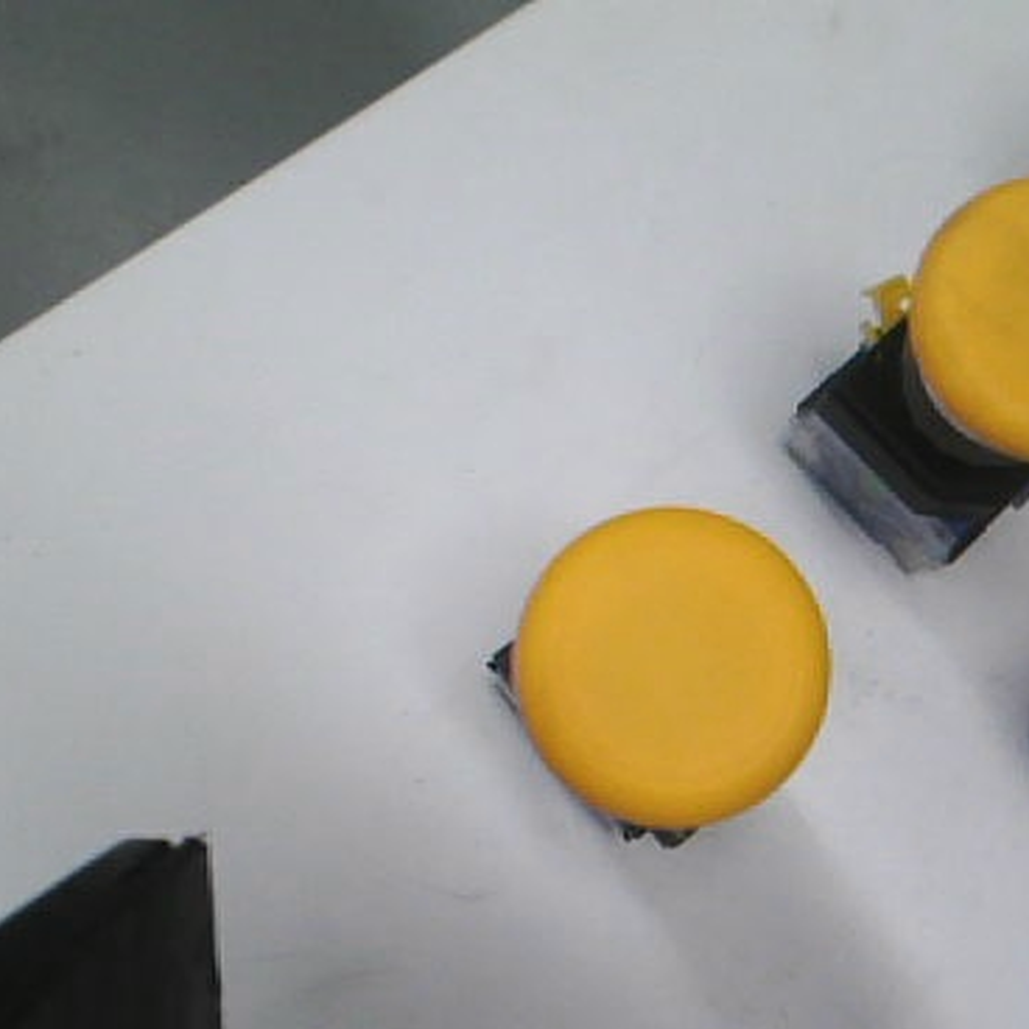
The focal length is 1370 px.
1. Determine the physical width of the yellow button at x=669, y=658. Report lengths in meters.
Roughly 0.037 m.
